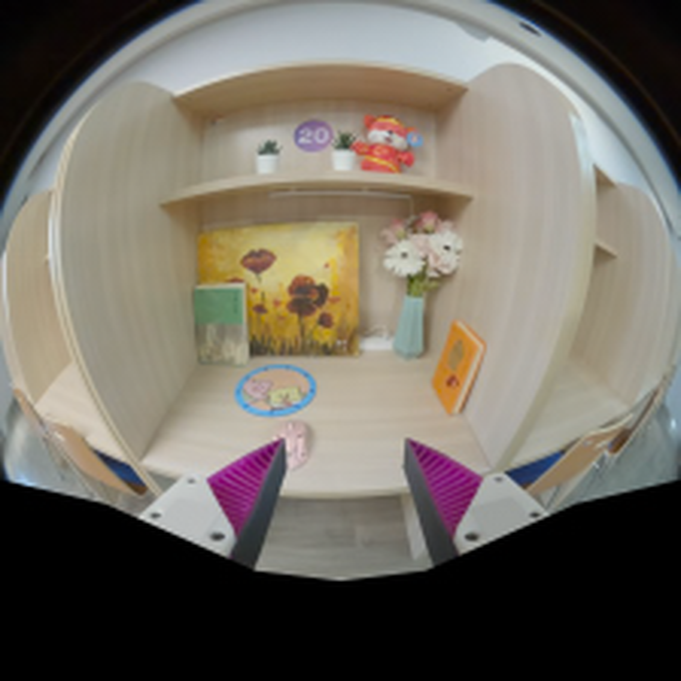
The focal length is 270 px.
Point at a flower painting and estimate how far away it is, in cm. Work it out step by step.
Position in the image: (281, 290)
Opposite edges: (278, 226), (278, 354)
Size in the image = 354 - 226 = 128 px
Actual size ~ 38.4 cm
Depth = focal length * actual size / size in the image = 270 * 38.4 / 128 = 81.0 cm
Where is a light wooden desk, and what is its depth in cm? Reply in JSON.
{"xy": [366, 421], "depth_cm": 57.9}
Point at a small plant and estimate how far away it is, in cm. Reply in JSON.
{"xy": [266, 150], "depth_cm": 47.8}
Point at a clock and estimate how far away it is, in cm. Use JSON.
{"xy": [314, 138], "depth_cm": 61.2}
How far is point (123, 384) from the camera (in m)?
0.397
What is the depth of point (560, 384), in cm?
65.8
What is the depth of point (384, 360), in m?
0.808
